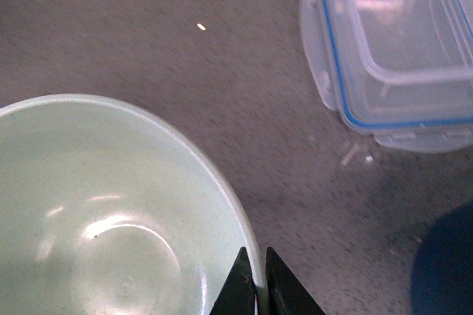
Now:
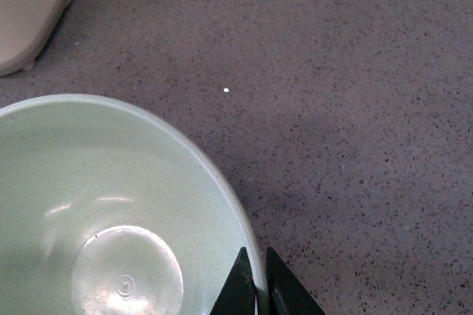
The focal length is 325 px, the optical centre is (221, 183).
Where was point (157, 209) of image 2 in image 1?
moved
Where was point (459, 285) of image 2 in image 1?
hidden
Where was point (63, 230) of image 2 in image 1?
moved
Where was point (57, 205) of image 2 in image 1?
moved
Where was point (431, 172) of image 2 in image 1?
hidden
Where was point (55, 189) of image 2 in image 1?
moved
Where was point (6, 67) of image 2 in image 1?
out of view
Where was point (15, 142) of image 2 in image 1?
moved
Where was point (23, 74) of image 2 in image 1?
out of view
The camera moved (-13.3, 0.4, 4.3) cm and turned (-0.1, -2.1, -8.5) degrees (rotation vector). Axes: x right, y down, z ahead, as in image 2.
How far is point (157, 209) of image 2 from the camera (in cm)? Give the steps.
Same point in image 1: it moved, so can't triangulate
Estimated depth ≈ 14.2 cm
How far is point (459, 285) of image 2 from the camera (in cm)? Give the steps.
Same point in image 1: hidden, so can't triangulate
Estimated depth ≈ 19.5 cm
